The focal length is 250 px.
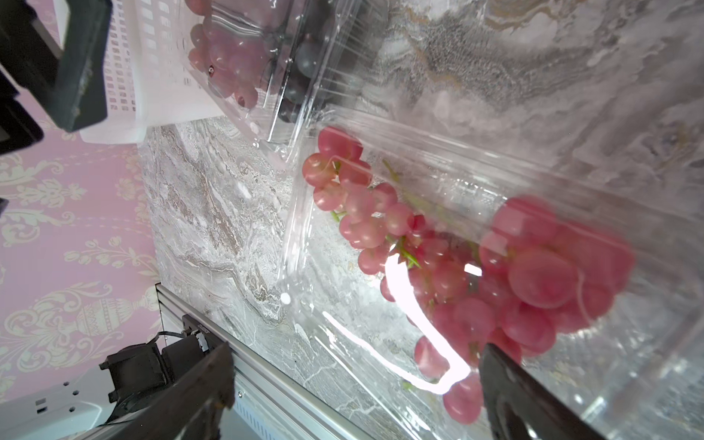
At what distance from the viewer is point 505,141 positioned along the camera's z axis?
14.4 cm

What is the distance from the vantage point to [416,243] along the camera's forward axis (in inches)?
6.14

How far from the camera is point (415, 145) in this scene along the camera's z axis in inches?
6.99

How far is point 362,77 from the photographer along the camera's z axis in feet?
0.64

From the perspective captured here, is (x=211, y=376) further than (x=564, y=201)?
No

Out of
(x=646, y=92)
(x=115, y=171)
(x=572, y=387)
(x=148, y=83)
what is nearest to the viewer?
(x=646, y=92)

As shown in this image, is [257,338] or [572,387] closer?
[572,387]

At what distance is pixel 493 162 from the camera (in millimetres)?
150

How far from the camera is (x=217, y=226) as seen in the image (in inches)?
15.42

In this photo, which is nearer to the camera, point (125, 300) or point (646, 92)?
point (646, 92)

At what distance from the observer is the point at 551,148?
0.434 ft

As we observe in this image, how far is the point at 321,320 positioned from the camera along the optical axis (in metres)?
0.27

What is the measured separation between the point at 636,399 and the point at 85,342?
3.010ft

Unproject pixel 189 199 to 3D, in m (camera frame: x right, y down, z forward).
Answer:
(-0.288, -0.035, 0.446)

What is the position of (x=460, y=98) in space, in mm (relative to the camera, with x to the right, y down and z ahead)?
(67, -70, 155)

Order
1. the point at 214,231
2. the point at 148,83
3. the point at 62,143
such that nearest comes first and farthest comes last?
1. the point at 148,83
2. the point at 214,231
3. the point at 62,143

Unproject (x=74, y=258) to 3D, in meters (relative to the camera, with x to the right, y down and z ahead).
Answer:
(-0.627, 0.081, 0.570)

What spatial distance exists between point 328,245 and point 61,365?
29.73 inches

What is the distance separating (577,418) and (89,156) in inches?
33.54

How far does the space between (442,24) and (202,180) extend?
1.272ft

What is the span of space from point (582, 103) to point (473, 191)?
2.48 inches

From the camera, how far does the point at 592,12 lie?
0.12 metres

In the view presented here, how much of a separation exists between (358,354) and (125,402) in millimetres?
370
